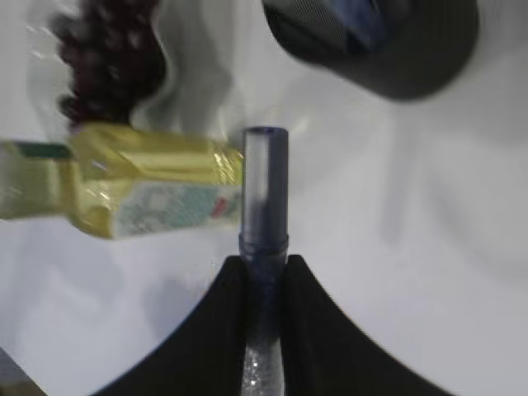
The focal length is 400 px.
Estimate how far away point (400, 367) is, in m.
0.067
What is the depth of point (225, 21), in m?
0.346
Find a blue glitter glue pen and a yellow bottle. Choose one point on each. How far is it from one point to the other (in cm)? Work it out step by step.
Blue glitter glue pen: pixel (264, 193), depth: about 10.1 cm
Yellow bottle: pixel (124, 193), depth: about 23.5 cm
Gap across the image: about 8.2 cm
Depth gap = 23.5 - 10.1 = 13.4 cm
Total distance = sqrt(gap across the image^2 + depth gap^2) = sqrt(8.2^2 + 13.4^2) = 15.7 cm
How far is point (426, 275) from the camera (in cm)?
25.9
